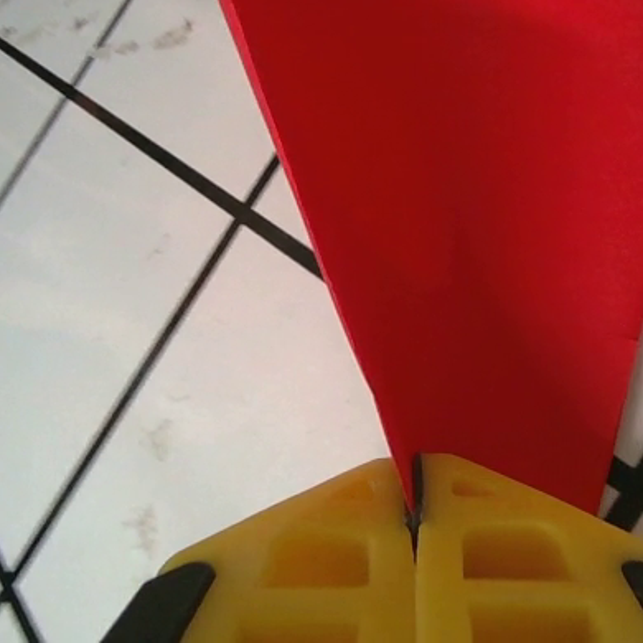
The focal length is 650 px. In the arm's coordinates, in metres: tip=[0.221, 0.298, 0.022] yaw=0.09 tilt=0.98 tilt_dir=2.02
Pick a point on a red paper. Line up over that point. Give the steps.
Red paper: pixel (470, 28)
Going straight down, the gripper lands at: (456, 500)
Error right in the image ≈ 0.012 m
Error up in the image ≈ 0.082 m
Image right, in the arm's axes = (cos(yaw), sin(yaw)) = (cos(0.09), sin(0.09)) = (0.996, 0.090)
Image up, in the arm's axes = (-sin(yaw), cos(yaw)) = (-0.090, 0.996)
Move = error right * image right + error up * image up = 0.012 * (0.996, 0.090) + 0.082 * (-0.090, 0.996) = (0.005, 0.083) m
New position = tip + move = (0.221, 0.298) + (0.005, 0.083) = (0.226, 0.381) m
Length of the move = sqrt(0.005^2 + 0.083^2) = 0.083 m
Lined up to begin with (within 0.02 m)? 0.083 >= 0.02, so no
